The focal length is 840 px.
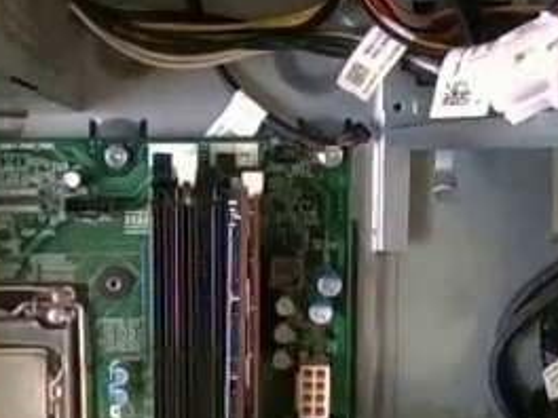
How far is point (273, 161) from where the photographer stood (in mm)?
285

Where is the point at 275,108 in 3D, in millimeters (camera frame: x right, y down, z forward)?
(-2, -35, 294)

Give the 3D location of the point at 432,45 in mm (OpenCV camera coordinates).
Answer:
(47, -50, 267)

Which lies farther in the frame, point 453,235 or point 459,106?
point 453,235

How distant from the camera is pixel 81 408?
0.920 ft

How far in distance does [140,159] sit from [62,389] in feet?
0.27

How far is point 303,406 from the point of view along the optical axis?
282 mm

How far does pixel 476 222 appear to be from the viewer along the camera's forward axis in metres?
0.31

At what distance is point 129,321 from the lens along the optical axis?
0.28 m

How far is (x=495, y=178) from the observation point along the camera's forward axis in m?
0.31

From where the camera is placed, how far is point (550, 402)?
0.952 ft

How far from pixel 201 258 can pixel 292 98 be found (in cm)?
6.5

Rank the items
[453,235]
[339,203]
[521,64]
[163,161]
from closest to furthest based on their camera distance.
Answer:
[521,64] → [163,161] → [339,203] → [453,235]

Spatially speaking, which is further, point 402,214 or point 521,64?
point 402,214

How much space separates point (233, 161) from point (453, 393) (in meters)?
0.12

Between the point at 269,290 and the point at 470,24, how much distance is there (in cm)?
10.7

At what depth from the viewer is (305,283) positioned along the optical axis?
28.8 centimetres

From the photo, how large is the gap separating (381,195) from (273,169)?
0.129 feet

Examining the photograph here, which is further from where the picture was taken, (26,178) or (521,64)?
(26,178)

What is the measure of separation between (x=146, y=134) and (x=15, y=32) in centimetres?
12.3

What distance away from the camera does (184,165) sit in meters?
0.27

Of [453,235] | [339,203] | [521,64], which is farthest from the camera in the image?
[453,235]

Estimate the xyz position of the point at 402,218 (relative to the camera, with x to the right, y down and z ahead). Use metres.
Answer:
(0.042, 0.004, 0.299)
